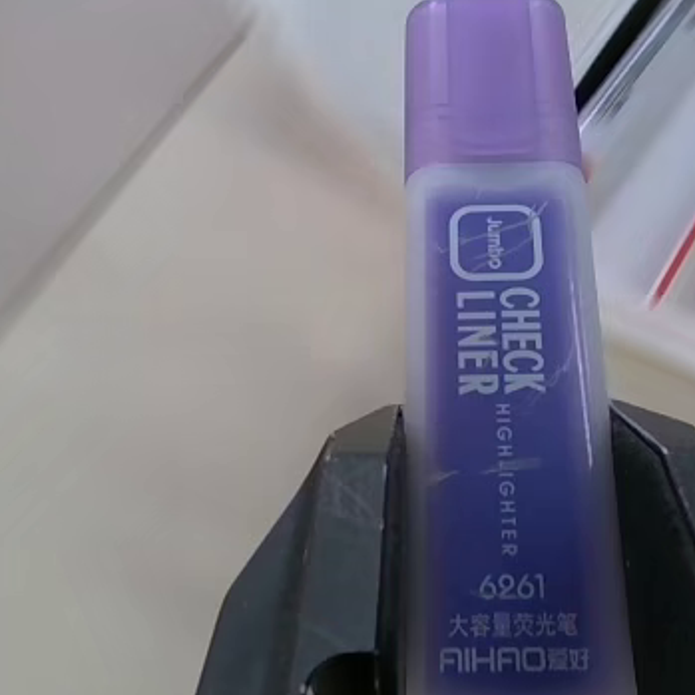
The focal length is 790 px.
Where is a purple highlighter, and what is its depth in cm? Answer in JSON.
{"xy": [520, 688], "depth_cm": 7.7}
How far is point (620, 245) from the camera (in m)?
0.209
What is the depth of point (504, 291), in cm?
9.3
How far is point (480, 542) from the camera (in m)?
0.081
